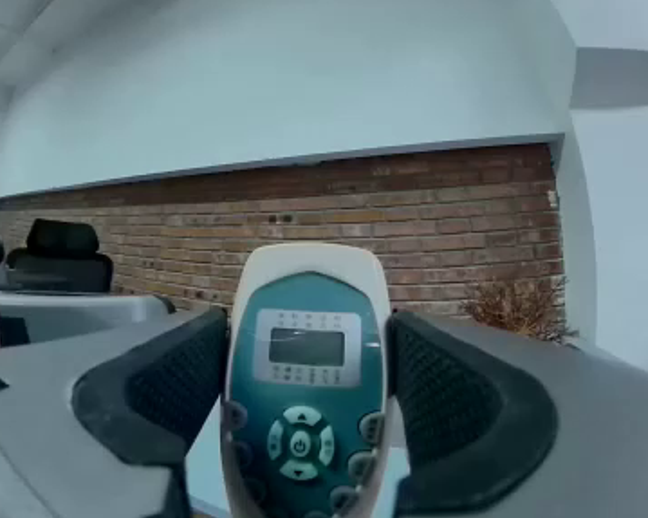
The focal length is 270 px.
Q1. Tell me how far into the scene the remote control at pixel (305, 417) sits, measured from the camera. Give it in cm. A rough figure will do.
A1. 9

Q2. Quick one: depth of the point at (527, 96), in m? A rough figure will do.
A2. 0.73

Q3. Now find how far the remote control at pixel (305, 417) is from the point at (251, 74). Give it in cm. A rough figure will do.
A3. 130

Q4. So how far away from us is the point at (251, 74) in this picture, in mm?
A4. 1000

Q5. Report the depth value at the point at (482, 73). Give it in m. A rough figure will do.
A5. 0.76

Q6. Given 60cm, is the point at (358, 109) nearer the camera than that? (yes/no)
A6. no

